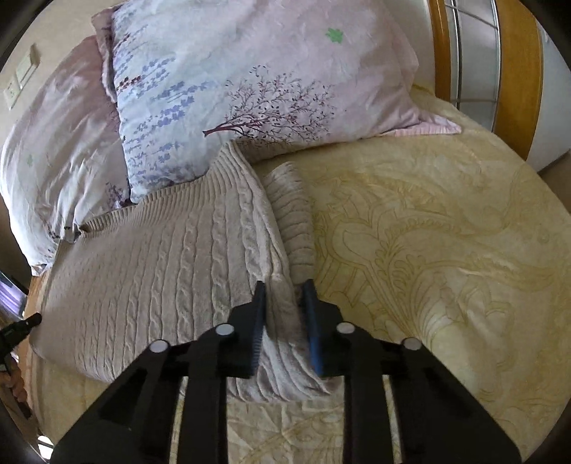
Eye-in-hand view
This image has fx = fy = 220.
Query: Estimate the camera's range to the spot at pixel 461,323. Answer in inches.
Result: 3.9
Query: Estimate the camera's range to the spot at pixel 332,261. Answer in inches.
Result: 6.1
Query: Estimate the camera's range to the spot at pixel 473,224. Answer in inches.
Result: 5.4
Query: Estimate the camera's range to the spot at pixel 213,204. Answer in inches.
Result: 7.8
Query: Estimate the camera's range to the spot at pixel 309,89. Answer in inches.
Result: 7.4
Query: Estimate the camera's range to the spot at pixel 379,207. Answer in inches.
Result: 6.9
